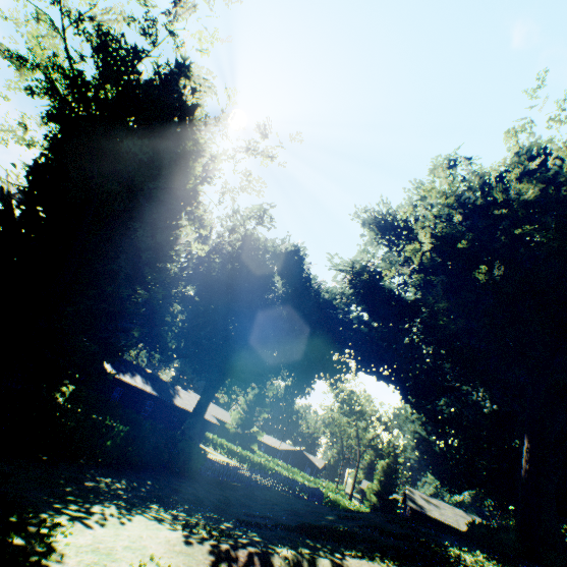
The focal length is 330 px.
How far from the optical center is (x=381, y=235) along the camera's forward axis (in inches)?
1344

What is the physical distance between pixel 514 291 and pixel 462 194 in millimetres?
13716

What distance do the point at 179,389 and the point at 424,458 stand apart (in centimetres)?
3325

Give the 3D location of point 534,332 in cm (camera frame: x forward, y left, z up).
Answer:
(2230, -1667, -328)

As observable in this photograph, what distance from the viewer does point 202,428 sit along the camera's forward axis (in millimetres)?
46581

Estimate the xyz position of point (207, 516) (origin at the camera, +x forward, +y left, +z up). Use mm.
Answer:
(11802, 2832, -8631)

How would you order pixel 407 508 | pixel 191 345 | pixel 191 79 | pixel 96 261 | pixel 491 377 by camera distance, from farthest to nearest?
1. pixel 407 508
2. pixel 191 345
3. pixel 491 377
4. pixel 96 261
5. pixel 191 79

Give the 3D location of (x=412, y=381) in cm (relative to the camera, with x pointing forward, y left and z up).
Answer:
(2621, -1024, -781)

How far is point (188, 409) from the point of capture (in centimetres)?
4224

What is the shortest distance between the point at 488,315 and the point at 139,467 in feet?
70.2

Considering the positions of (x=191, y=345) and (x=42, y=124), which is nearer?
(x=42, y=124)

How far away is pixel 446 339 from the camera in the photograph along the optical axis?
2533 centimetres

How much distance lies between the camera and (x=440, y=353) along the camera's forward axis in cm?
2280

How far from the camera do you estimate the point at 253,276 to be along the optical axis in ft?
125

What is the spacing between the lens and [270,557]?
8.87 metres

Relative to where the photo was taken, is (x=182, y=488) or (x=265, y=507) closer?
(x=182, y=488)

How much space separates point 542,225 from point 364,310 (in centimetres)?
1761

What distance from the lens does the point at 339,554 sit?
1049cm

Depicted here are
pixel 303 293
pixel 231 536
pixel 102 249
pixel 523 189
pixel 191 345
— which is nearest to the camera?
pixel 231 536

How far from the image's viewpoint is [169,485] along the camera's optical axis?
16779 millimetres

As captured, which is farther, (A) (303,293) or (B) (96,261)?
(A) (303,293)

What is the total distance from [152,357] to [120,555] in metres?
57.2

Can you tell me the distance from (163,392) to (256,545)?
34643 millimetres
